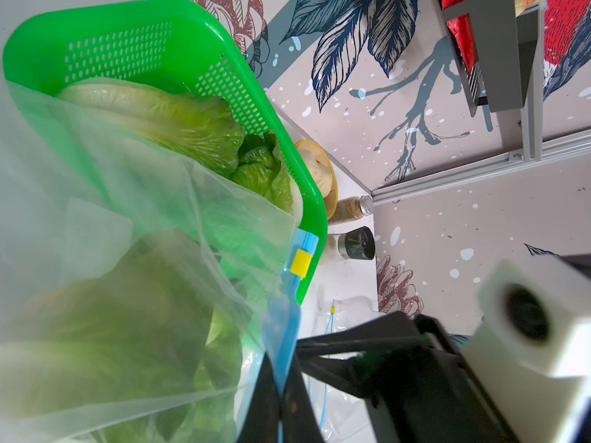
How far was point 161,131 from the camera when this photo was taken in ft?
0.791

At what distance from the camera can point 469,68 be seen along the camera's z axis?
0.344 metres

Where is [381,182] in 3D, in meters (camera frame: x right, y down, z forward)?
(0.306, -0.134, 0.932)

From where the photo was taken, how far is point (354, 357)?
7.09 inches

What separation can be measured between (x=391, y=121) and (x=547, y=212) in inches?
17.01

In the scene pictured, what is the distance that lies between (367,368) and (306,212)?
292mm

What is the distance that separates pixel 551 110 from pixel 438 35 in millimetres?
354

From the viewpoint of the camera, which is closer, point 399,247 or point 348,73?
point 348,73

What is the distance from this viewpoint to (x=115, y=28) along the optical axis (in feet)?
0.737

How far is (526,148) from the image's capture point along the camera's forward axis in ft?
2.161

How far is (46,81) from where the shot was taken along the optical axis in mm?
195

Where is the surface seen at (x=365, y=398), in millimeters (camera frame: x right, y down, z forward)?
(48, 115, 179)

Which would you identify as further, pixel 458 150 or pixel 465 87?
pixel 458 150

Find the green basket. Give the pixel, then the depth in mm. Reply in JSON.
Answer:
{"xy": [114, 22], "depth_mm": 221}

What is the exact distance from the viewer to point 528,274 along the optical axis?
107 millimetres

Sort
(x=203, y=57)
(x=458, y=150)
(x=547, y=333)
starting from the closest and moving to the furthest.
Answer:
(x=547, y=333)
(x=203, y=57)
(x=458, y=150)

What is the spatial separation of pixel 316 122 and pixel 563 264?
62.2 cm

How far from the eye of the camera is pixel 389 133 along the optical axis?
2.351ft
